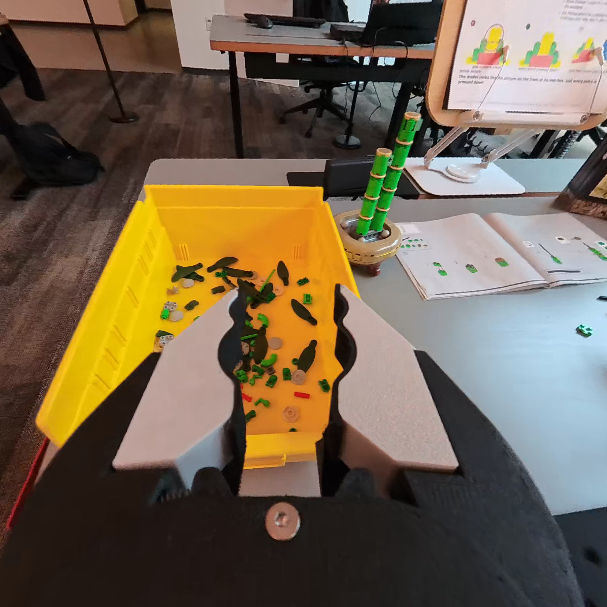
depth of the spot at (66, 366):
7.3 inches
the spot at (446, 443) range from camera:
2.6 inches
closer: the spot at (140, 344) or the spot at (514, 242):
the spot at (140, 344)
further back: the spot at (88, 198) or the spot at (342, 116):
the spot at (342, 116)
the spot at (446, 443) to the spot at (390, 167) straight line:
13.6 inches
